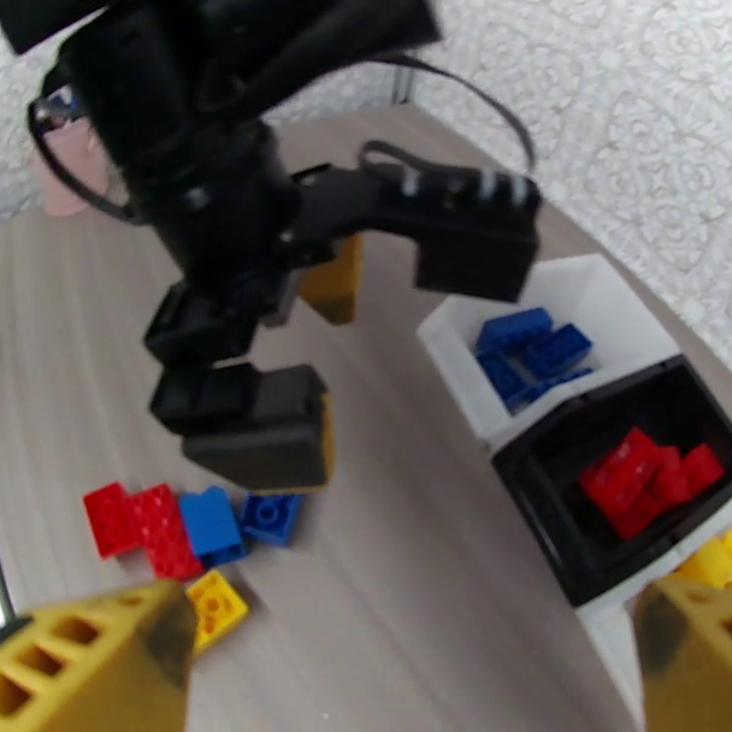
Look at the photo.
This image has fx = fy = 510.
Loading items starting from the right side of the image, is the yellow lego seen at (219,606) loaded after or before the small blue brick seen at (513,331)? After
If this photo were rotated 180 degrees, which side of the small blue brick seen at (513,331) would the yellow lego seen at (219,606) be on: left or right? Right
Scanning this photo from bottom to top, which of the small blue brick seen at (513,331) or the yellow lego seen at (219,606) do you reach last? The small blue brick
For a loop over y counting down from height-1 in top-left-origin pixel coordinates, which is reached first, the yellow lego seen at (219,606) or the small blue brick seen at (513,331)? The yellow lego
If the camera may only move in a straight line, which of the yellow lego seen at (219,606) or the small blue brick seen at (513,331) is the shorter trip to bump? The yellow lego
